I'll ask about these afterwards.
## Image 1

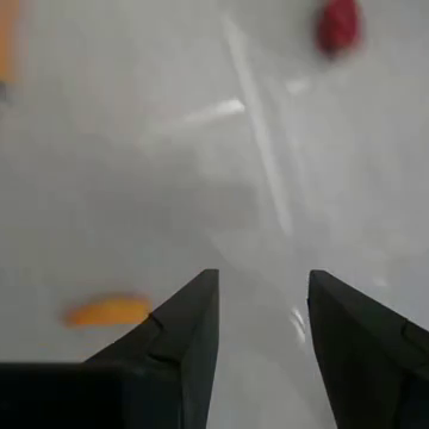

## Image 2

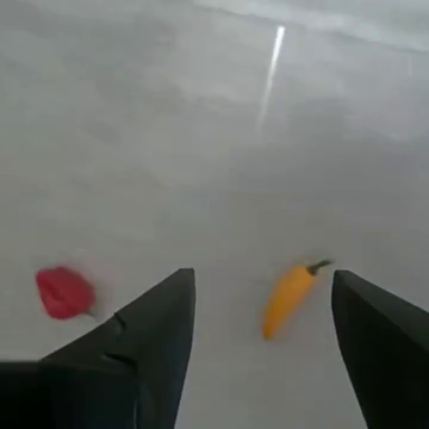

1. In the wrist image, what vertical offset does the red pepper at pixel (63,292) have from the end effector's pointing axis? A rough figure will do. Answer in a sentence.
I'd say 0.08 metres down.
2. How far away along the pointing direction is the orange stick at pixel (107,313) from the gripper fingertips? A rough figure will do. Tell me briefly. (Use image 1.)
About 0.10 metres along the axis.
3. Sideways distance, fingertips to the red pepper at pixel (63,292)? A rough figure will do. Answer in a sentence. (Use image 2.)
It's 0.12 metres left.
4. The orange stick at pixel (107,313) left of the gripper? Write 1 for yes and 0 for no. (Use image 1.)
1
